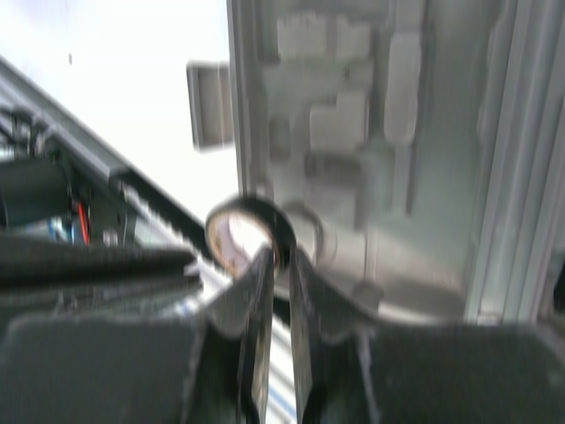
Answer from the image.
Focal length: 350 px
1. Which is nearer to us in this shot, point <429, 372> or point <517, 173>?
In the comparison between point <429, 372> and point <517, 173>, the closer to the camera is point <429, 372>.
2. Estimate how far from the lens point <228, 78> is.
Relative to the camera, point <228, 78> sits at a depth of 0.173 m.
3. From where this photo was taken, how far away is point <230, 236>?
In this image, the depth of point <230, 236> is roughly 0.162 m.
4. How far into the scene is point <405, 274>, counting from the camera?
The z-distance from the camera to point <405, 274> is 0.169 m.
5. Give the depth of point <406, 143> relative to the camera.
The camera depth at point <406, 143> is 0.148 m.
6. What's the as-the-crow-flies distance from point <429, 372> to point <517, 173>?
Going straight from point <429, 372> to point <517, 173> covers 0.113 m.
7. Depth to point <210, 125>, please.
The photo places point <210, 125> at a depth of 0.176 m.
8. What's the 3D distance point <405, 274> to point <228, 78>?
The actual distance between point <405, 274> and point <228, 78> is close to 0.132 m.
